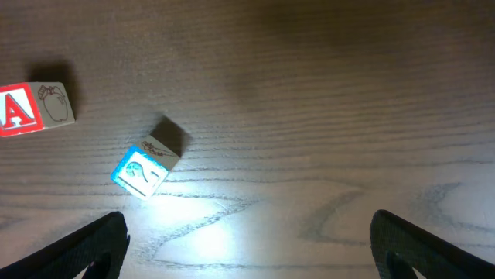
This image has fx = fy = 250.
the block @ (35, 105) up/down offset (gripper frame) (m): up: 0.026
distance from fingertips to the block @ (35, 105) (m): 0.150
